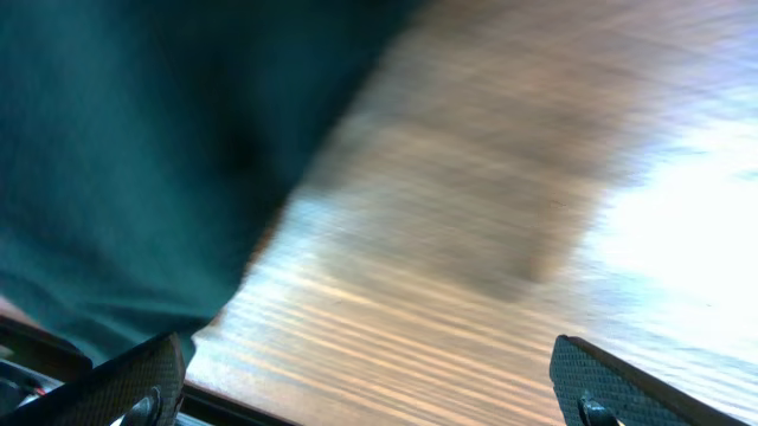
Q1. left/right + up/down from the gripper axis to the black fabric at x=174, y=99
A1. left 5.0 centimetres and up 5.7 centimetres

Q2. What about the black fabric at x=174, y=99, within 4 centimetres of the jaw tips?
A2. no

